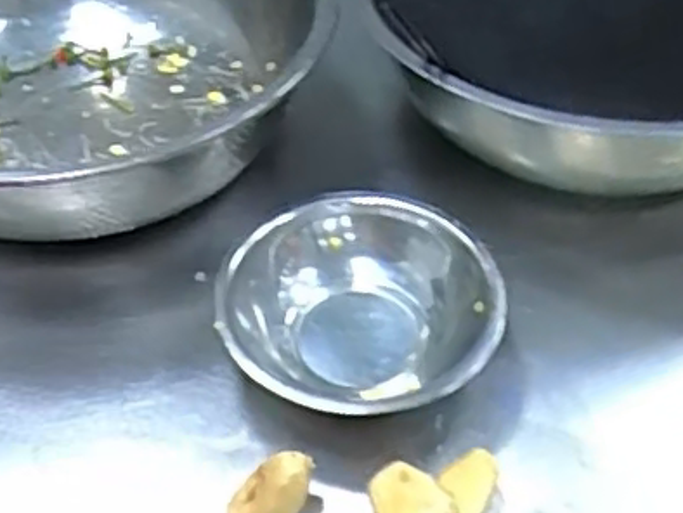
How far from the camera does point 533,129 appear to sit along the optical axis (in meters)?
0.657

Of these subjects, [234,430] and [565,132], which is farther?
[565,132]

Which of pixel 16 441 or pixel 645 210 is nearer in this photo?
pixel 16 441

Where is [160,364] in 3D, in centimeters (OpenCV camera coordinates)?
(-11.3, 6.7, 63.0)

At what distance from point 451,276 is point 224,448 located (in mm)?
170

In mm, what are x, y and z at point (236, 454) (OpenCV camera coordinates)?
(-61, 114, 592)

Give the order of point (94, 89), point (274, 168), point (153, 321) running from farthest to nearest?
point (94, 89) > point (274, 168) > point (153, 321)

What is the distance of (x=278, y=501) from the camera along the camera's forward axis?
0.538m

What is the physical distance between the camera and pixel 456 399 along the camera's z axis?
596 mm

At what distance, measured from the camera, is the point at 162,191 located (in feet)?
2.164

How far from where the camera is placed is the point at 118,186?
64.9 centimetres

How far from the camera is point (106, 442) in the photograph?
597mm

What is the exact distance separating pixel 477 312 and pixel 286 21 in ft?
1.037

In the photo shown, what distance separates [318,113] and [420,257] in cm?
22.0

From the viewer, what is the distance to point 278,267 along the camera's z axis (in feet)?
2.010

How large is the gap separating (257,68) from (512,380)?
1.156 ft

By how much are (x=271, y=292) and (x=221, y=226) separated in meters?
0.112

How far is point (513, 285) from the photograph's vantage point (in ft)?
2.179

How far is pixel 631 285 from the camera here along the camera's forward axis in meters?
0.708

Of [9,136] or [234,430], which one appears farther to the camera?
[9,136]

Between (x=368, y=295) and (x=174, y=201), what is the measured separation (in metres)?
0.144

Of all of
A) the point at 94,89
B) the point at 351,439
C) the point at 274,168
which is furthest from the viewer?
the point at 94,89

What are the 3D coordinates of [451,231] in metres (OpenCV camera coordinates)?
(0.068, -0.016, 0.620)
